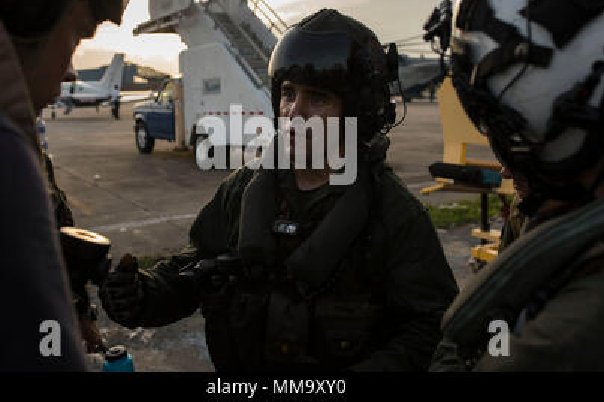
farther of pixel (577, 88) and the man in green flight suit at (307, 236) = man in green flight suit at (307, 236)
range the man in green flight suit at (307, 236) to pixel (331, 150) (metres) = 0.25
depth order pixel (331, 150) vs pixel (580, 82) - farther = pixel (331, 150)
